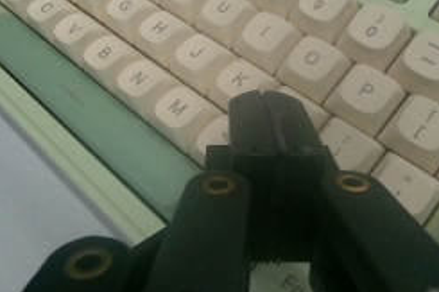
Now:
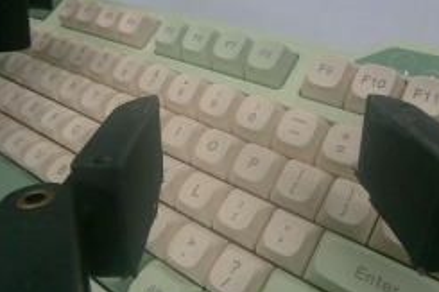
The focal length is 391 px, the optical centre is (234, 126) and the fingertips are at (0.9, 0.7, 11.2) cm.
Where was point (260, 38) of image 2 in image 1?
out of view
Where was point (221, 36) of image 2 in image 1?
out of view
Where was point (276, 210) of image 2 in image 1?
[387, 154]
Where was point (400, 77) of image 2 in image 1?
out of view
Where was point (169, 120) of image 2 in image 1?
[253, 16]
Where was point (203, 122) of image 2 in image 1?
[295, 25]
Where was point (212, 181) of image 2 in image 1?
[306, 103]
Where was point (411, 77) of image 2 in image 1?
out of view
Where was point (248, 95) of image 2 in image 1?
[362, 3]
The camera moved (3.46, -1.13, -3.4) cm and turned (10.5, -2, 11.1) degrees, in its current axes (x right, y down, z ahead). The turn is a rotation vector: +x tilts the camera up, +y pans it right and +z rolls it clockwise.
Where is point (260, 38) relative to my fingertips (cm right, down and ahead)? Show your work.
Same point in image 1: out of view, so can't triangulate
Depth by eye ≈ 17.6 cm
Right of the camera = (x - centre x) * depth / focal length = (260 - 234) * 17.6 / 391 = 1.2 cm
Down from the camera = (y - centre y) * depth / focal length = (38 - 126) * 17.6 / 391 = -4.0 cm
Offset = (right, down, depth) - fingertips = (1.2, -4.0, 17.6) - (0.9, 0.7, 11.2) = (0.3, -4.7, 6.4) cm
Is that point where the fingertips would close? no
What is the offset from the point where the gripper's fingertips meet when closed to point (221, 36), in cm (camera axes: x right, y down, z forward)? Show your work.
Same point in image 1: out of view, so can't triangulate
Depth by eye ≈ 18.0 cm
Right of the camera = (x - centre x) * depth / focal length = (221 - 234) * 18.0 / 391 = -0.6 cm
Down from the camera = (y - centre y) * depth / focal length = (36 - 126) * 18.0 / 391 = -4.1 cm
Offset = (right, down, depth) - fingertips = (-0.6, -4.1, 18.0) - (0.9, 0.7, 11.2) = (-1.5, -4.8, 6.8) cm
Is that point where the fingertips would close? no
